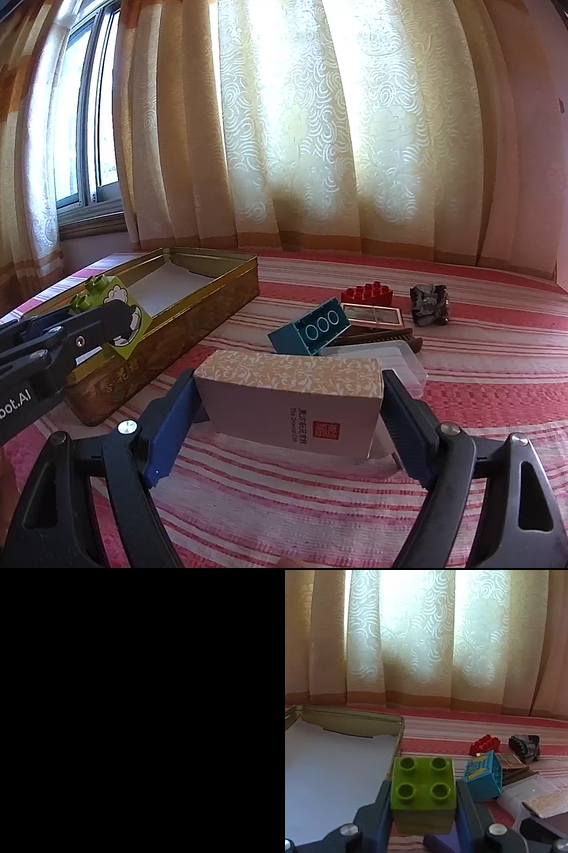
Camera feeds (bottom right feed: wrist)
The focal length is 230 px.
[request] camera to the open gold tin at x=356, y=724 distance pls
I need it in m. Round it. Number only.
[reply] 0.36
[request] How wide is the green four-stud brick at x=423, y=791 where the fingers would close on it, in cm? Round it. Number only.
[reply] 3
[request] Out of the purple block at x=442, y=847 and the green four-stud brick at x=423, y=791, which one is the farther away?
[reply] purple block
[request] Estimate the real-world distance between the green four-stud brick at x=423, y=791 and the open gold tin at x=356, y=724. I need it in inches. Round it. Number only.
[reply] 11
